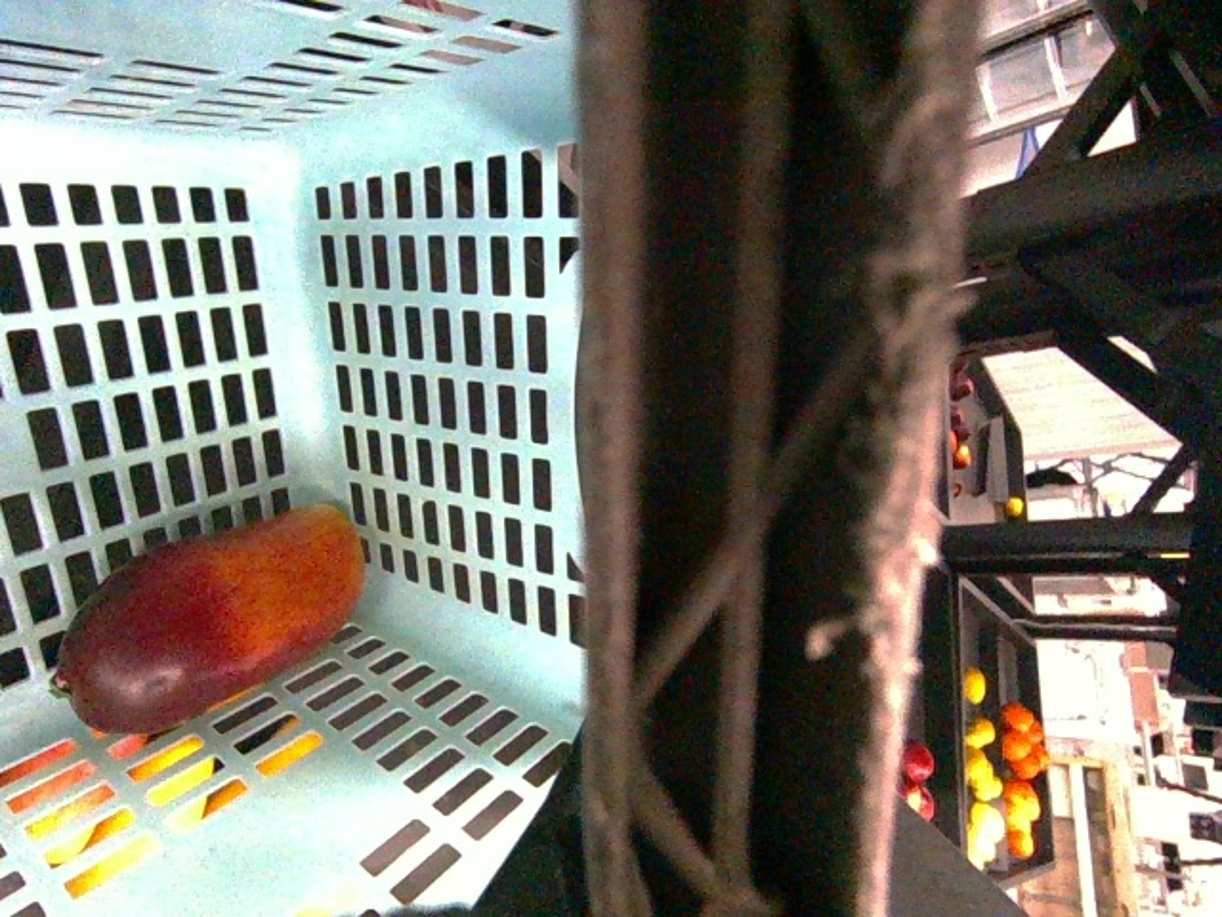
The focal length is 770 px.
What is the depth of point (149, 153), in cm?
26.3
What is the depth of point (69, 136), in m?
0.24
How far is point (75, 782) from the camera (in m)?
0.24
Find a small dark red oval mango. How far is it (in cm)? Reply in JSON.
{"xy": [209, 618], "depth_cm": 26.6}
